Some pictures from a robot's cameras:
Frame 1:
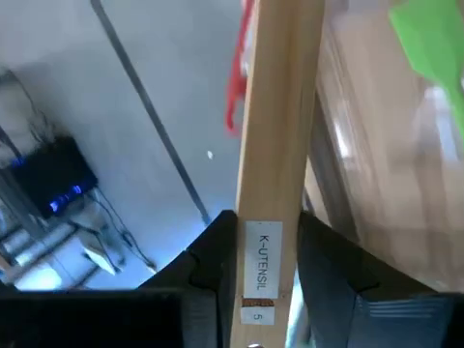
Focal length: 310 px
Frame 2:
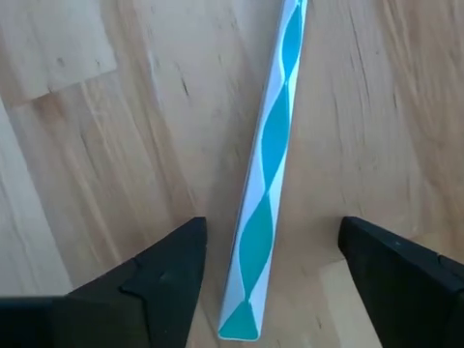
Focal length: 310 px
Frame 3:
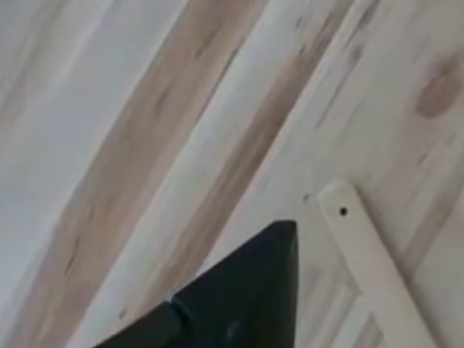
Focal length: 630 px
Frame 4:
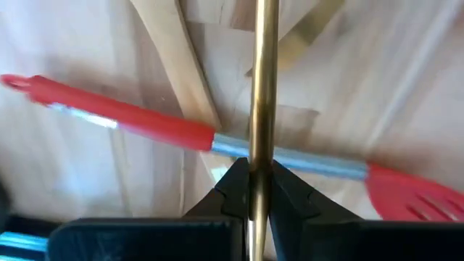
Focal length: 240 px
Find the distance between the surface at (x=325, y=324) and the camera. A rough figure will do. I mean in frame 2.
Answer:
4 inches
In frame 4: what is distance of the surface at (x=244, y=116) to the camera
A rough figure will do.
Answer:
6 inches
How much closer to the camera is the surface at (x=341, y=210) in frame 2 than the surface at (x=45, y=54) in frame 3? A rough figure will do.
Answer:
12 inches
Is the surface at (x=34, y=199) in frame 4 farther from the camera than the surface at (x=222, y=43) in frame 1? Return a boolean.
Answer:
False
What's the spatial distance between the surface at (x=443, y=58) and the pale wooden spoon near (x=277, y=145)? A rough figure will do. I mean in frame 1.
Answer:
8 inches
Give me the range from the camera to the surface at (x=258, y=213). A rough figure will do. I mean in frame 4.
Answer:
4 inches
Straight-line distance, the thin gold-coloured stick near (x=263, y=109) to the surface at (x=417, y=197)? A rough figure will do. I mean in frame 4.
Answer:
6 inches
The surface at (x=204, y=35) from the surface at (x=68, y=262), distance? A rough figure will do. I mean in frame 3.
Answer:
6 inches
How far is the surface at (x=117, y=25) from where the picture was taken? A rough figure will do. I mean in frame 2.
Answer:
3 inches
